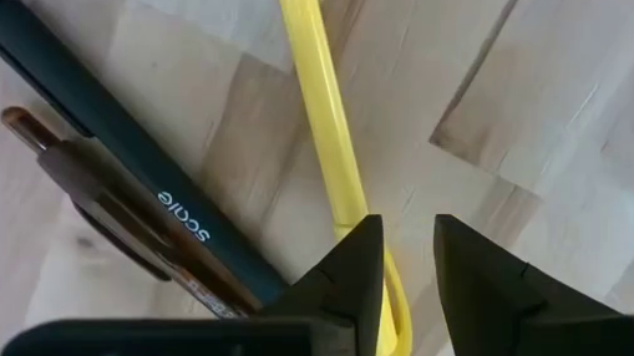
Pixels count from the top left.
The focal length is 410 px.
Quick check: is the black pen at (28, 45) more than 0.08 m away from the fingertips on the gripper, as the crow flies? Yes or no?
Yes
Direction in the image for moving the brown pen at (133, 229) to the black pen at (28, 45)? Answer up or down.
Up
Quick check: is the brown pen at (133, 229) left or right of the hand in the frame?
Left
